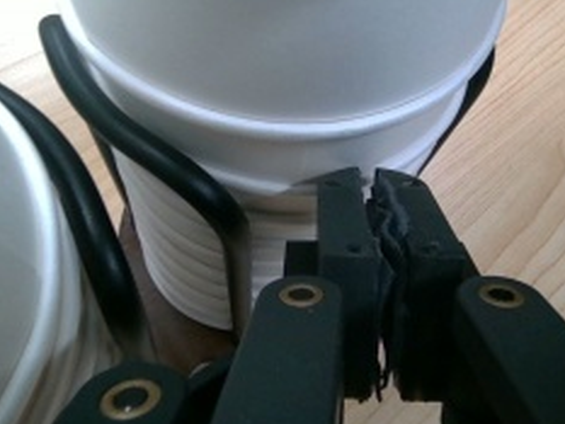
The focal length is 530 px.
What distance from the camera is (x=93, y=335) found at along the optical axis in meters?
0.096

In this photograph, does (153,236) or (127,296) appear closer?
(127,296)

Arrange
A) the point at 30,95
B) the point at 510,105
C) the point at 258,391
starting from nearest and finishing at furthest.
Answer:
the point at 258,391 < the point at 30,95 < the point at 510,105

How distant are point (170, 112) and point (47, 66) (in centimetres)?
21.4

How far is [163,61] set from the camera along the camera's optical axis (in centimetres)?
7.5

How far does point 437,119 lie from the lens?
0.097 meters

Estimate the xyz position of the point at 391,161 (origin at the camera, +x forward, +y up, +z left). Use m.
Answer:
(0.097, 0.010, -0.020)

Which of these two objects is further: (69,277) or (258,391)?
(69,277)

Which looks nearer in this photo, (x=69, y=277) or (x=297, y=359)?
(x=297, y=359)

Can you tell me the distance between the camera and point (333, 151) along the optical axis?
0.283ft

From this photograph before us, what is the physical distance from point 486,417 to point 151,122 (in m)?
0.067

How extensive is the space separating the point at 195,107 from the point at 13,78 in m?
0.216

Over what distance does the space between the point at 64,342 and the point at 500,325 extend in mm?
67

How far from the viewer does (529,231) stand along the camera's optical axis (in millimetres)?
251

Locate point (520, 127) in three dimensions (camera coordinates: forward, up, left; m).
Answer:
(0.281, 0.047, -0.131)

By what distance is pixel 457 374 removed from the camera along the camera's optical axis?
7.9cm

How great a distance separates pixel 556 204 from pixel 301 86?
0.232 meters

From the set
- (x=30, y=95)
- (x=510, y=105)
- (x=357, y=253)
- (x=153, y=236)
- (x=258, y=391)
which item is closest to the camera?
(x=258, y=391)

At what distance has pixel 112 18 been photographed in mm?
75

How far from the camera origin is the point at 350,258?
0.077m

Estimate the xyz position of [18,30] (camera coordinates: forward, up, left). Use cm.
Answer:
(27.2, 9.3, 13.4)

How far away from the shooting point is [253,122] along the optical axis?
8.0 centimetres

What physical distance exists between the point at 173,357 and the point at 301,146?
0.453ft
